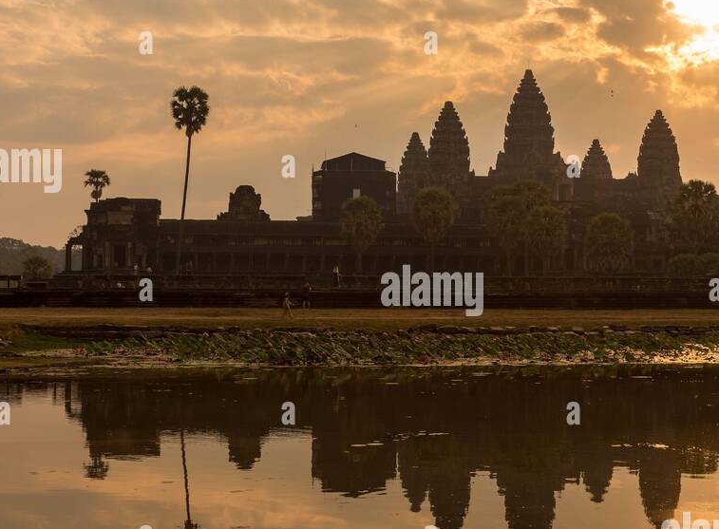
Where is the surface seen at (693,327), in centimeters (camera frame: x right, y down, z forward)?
(1416, 264, 4785)

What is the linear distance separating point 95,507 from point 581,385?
1757cm

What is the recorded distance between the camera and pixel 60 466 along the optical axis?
16767 mm

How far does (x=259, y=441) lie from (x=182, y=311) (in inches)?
1402

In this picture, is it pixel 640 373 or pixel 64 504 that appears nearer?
pixel 64 504

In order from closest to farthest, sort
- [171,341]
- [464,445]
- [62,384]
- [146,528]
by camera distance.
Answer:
1. [146,528]
2. [464,445]
3. [62,384]
4. [171,341]

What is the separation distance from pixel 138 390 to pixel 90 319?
19.8 metres

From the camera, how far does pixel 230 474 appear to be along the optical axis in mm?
15918

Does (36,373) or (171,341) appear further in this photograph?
(171,341)

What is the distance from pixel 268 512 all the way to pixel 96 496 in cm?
250

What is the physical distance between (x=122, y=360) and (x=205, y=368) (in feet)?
11.7

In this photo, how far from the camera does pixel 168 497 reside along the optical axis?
1428 cm

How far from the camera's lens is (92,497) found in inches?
564

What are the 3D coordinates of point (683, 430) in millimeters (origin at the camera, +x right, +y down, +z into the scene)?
(5799, 2970, 20138)

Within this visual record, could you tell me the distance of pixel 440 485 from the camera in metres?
14.8

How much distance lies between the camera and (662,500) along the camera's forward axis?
45.1ft

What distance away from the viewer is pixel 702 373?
3250 cm

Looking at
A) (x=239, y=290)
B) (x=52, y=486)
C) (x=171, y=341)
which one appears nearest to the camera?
(x=52, y=486)

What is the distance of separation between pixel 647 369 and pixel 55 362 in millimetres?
18107

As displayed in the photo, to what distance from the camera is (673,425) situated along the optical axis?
68.3 ft

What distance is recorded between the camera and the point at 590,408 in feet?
77.3

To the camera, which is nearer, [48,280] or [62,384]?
[62,384]

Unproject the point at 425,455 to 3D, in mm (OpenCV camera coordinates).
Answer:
(1012, 2913, 17371)
